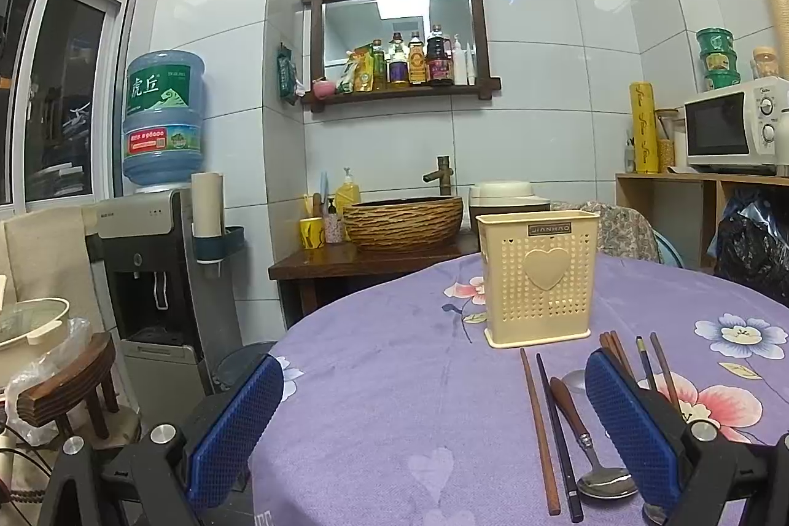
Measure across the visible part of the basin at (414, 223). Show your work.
Physical span ≈ 34.5 cm
Edges: (346, 229), (460, 220)
Span in the image = √((460 - 346)² + (229 - 220)²) = 114 px
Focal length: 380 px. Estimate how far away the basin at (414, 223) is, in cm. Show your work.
Depth = focal length × physical span / span in the image = 380 × 34.5 / 114 = 115.0 cm
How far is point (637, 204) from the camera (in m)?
1.474
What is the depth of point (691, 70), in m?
1.051
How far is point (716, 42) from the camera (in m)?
0.855
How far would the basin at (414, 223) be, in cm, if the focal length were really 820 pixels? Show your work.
Depth = focal length × physical span / span in the image = 820 × 34.5 / 114 = 248.2 cm
